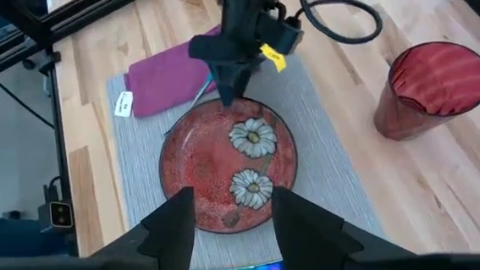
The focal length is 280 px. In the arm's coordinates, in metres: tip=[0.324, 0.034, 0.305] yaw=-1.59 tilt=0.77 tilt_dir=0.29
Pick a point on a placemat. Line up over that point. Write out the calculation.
Placemat: pixel (327, 183)
Where the gripper would land: (279, 241)
Gap right in the picture ≈ 0.074 m
Gap up in the picture ≈ 0.078 m
Picture right, in the arm's axes = (cos(yaw), sin(yaw)) = (cos(-1.59), sin(-1.59)) = (-0.019, -1.000)
Picture up, in the arm's axes = (-sin(yaw), cos(yaw)) = (1.000, -0.019)
Move = gap right · picture right + gap up · picture up = 0.074 · (-0.019, -1.000) + 0.078 · (1.000, -0.019) = (0.077, -0.075) m
Goal = tip + move = (0.324, 0.034) + (0.077, -0.075) = (0.401, -0.041) m
Distance to move = √(0.077² + (-0.075)²) = 0.107 m
Lined up already (within 0.02 m)? 0.107 ≥ 0.02, so no
